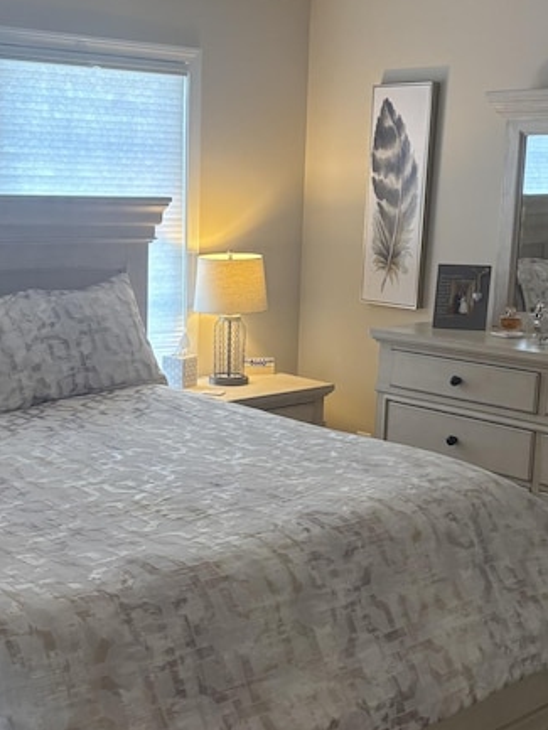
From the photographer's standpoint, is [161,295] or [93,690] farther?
[161,295]

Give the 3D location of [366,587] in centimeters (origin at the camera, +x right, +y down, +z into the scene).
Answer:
(20, 47, 223)

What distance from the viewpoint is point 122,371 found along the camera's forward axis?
3.62m

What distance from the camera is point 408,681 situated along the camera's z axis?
2197 mm

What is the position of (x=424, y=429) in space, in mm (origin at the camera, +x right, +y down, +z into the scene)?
(548, 236, 3896)

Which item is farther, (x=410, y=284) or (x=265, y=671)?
(x=410, y=284)

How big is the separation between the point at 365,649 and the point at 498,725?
1.95ft

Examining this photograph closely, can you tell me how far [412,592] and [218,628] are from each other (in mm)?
531

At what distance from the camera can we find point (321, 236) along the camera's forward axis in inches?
192

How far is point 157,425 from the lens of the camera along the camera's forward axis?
3148mm

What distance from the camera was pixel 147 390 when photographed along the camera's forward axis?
3618 millimetres

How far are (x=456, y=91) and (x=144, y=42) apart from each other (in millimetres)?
1240

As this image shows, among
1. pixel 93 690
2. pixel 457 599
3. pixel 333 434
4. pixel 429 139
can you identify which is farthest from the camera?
pixel 429 139

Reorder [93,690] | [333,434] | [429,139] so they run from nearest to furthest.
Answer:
1. [93,690]
2. [333,434]
3. [429,139]

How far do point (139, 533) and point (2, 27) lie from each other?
7.64ft

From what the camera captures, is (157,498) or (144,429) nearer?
(157,498)

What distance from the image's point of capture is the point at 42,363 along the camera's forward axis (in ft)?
11.1

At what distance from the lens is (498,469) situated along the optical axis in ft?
12.0

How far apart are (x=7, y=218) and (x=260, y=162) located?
56.1 inches

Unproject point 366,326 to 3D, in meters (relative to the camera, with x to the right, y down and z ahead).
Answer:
(0.41, -0.17, 4.72)

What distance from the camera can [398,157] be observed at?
445 cm

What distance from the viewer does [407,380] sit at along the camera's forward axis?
155 inches

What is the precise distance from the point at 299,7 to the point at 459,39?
33.5 inches
